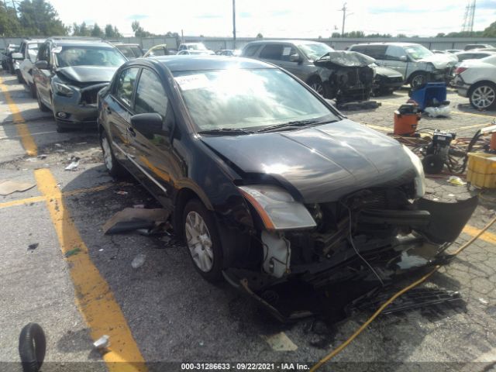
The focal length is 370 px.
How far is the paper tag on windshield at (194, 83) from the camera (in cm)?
349.4
